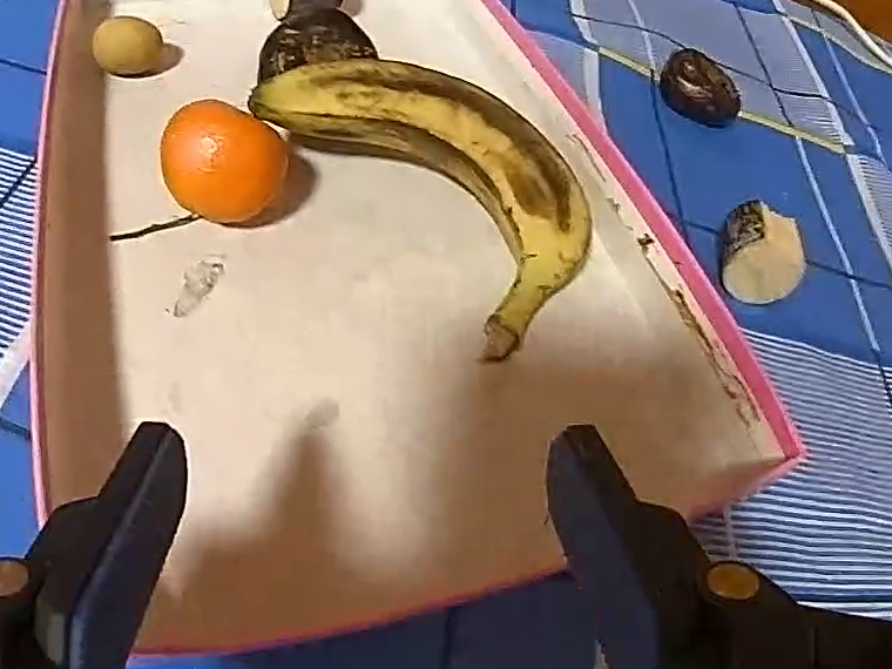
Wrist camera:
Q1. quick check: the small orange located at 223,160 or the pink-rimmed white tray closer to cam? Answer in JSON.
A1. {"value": "pink-rimmed white tray"}

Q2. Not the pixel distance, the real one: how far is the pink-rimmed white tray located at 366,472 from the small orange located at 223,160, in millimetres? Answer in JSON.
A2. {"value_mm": 98}

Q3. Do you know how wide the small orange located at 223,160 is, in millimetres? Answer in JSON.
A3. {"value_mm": 40}

